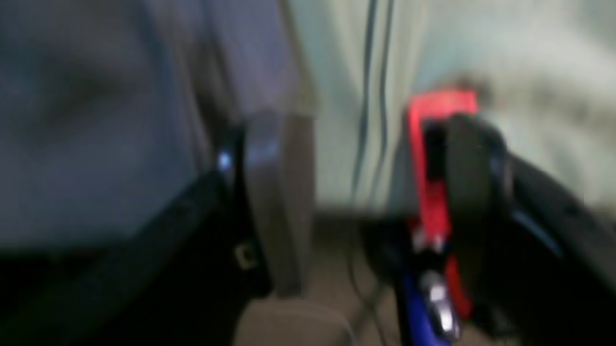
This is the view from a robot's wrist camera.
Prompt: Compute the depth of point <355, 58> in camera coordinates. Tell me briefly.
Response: In this image, the depth of point <355, 58> is roughly 17.6 cm.

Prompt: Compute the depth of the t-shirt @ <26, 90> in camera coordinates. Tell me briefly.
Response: In this image, the depth of the t-shirt @ <26, 90> is roughly 17.2 cm.

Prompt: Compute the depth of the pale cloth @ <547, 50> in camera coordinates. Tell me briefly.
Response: In this image, the depth of the pale cloth @ <547, 50> is roughly 17.9 cm.

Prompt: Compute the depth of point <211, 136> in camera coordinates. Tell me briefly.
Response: In this image, the depth of point <211, 136> is roughly 17.5 cm.

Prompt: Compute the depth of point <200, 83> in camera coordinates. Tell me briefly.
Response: In this image, the depth of point <200, 83> is roughly 17.6 cm.

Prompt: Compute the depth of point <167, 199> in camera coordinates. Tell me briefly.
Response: In this image, the depth of point <167, 199> is roughly 17.3 cm.

